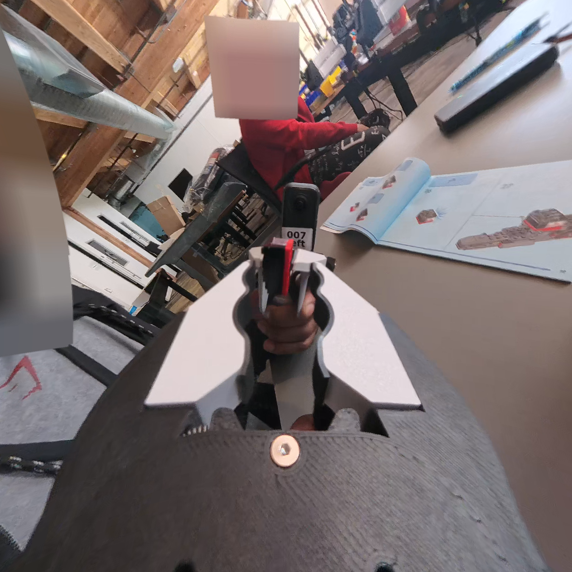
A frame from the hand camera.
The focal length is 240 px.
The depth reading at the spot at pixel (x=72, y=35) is three thousand one hundred nineteen millimetres.
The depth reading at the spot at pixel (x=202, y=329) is eighty-five millimetres.
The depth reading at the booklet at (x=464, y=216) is two hundred sixty-five millimetres.
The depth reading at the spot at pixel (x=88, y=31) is two thousand nine hundred fifty-one millimetres.
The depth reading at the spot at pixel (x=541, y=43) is three hundred thirty-nine millimetres.
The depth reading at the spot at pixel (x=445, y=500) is forty-four millimetres.
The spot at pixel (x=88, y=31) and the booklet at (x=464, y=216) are four thousand eight hundred forty-four millimetres apart.
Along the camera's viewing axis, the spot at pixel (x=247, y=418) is three hundred nineteen millimetres out.
